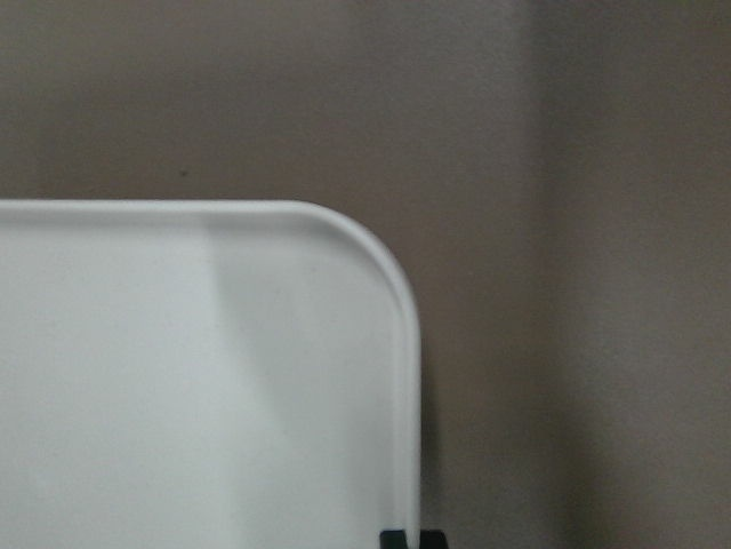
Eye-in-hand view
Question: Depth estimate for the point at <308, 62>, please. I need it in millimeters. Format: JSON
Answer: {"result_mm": 229}

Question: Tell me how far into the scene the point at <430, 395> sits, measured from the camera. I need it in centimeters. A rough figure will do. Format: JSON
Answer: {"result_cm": 25}

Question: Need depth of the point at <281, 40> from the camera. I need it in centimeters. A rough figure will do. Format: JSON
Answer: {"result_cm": 23}

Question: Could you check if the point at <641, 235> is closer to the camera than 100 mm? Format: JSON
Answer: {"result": false}

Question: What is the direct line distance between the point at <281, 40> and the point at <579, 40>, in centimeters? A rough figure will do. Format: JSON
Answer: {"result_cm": 12}

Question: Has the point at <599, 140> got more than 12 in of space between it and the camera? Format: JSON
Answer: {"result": false}

